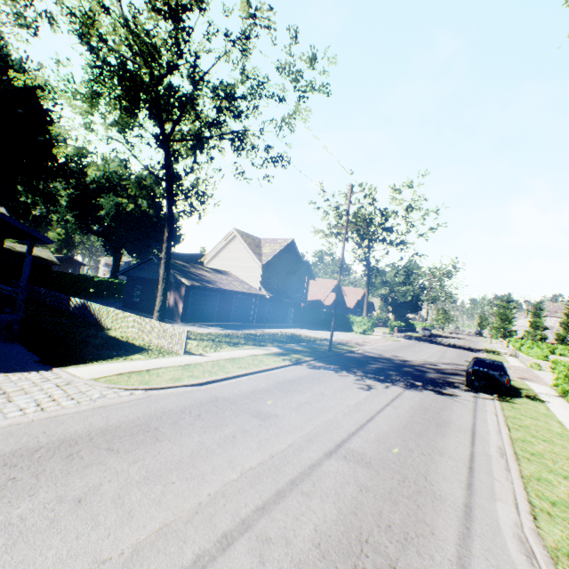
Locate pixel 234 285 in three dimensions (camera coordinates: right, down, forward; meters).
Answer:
(-5.29, 0.14, 29.97)

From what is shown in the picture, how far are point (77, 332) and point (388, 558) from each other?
56.1ft

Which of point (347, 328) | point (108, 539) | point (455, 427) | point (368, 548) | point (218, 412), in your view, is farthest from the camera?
point (347, 328)

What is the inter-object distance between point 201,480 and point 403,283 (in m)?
60.4

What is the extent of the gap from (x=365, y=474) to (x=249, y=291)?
25406 millimetres

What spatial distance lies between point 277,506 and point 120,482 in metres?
2.66

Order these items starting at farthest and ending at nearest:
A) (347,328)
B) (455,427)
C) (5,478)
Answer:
(347,328)
(455,427)
(5,478)

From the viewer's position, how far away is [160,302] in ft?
57.3

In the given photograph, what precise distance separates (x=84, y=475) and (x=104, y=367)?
6145 millimetres

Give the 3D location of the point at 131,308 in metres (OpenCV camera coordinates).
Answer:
(-15.98, 2.55, 29.64)

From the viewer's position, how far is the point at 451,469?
22.0 ft

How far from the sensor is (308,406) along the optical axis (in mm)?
9391

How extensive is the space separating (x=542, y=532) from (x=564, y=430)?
7947 millimetres

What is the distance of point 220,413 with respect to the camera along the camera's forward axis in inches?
311

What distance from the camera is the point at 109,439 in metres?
5.93

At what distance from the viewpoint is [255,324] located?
31703 mm

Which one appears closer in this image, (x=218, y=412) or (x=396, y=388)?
(x=218, y=412)

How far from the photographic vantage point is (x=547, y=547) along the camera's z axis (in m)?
4.53

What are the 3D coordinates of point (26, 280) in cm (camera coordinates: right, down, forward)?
(-1129, -17, 1244)

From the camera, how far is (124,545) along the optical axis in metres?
3.66

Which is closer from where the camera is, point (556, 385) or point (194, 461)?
point (194, 461)

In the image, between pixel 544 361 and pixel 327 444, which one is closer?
pixel 327 444

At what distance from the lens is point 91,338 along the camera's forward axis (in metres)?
14.5
